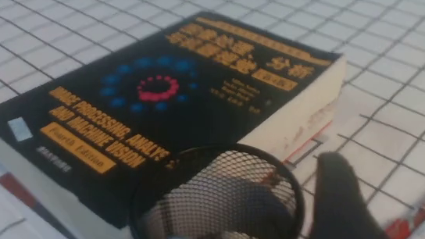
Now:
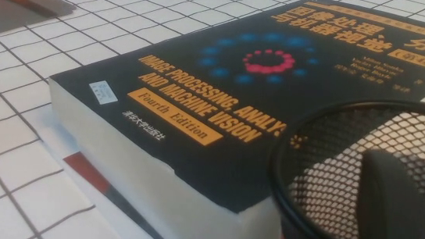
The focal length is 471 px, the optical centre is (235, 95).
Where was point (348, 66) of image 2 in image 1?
[219, 90]
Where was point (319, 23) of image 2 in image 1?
[203, 43]
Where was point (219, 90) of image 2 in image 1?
[115, 121]
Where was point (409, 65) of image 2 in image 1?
[265, 86]
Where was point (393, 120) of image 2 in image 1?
[221, 156]
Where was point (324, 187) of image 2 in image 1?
[182, 202]
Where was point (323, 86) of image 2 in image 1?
[197, 110]
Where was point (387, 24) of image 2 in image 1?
[257, 42]
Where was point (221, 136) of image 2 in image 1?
[115, 163]
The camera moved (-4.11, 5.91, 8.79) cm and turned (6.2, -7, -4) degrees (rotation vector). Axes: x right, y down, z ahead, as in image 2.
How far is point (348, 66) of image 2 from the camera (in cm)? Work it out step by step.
In image 1: (219, 90)
Lens distortion: small
With the camera's turn undone = (219, 90) rotated by (-6.2, 7, 4) degrees = (275, 142)
Disparity in y = 142 − 66 = 76 px
Pixels from centre = 142 − 95 = 47 px
Depth = (focal length × move down − pixels from centre × move ahead) ÷ disparity = (471 × 5.91 − 47 × 8.79) ÷ 76 = (2783.61 − 413.13) ÷ 76 = 2370.48 ÷ 76 = 31.2 cm
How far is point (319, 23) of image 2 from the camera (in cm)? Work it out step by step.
In image 1: (203, 43)
Lens distortion: small
With the camera's turn undone = (203, 43) rotated by (-6.2, 7, 4) degrees = (263, 94)
Disparity in y = 94 − 23 = 71 px
Pixels from centre = 94 − 95 = -1 px
Depth = (focal length × move down − pixels from centre × move ahead) ÷ disparity = (471 × 5.91 − (-1) × 8.79) ÷ 71 = (2783.61 − (-8.79)) ÷ 71 = 2792.4 ÷ 71 = 39.3 cm
